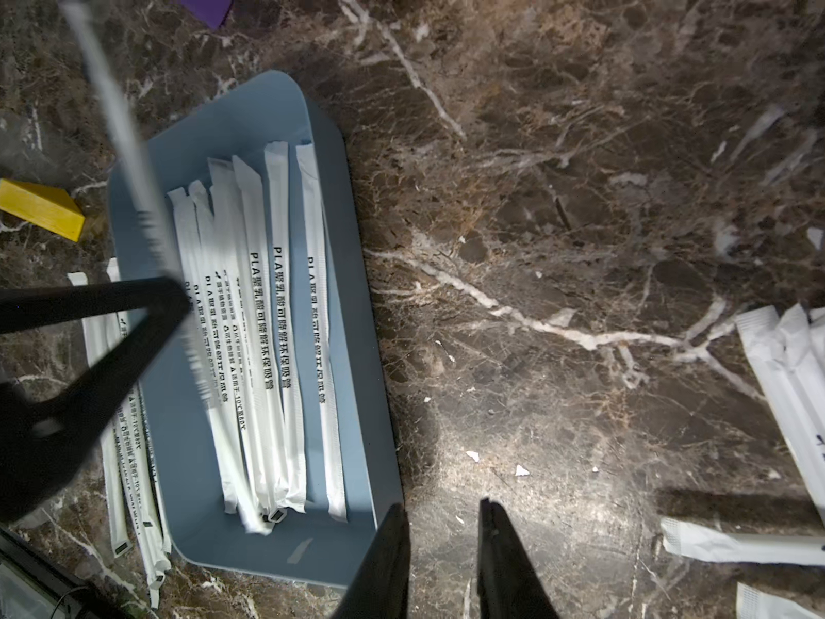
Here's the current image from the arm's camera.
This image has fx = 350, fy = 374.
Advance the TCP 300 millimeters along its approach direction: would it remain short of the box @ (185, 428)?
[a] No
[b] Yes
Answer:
a
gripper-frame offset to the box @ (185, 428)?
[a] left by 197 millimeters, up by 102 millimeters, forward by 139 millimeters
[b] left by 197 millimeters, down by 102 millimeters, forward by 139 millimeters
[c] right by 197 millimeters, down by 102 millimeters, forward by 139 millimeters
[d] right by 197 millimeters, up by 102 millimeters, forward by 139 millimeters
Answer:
b
